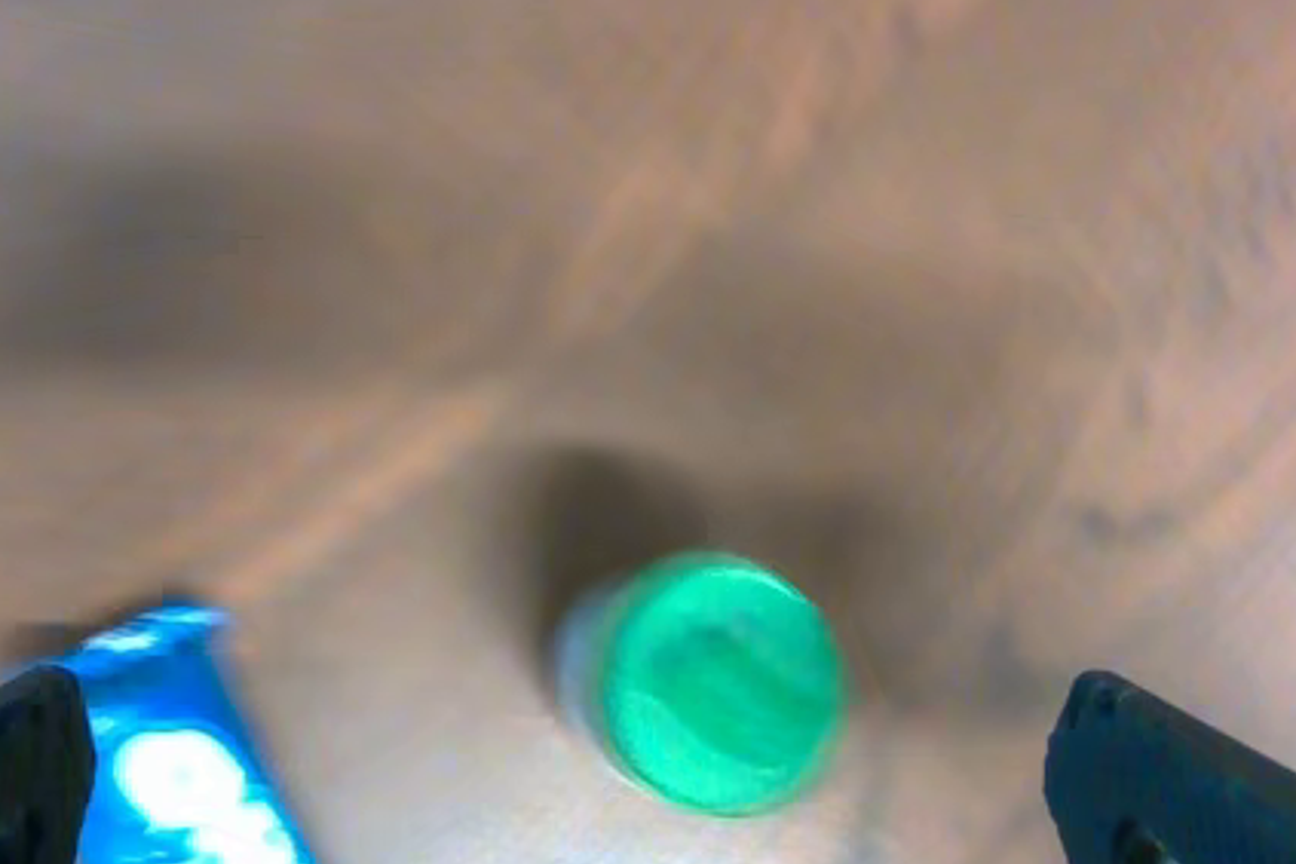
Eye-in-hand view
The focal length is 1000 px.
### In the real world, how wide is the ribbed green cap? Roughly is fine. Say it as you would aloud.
three inches

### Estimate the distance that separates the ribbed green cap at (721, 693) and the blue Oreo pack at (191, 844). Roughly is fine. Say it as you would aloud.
seven inches

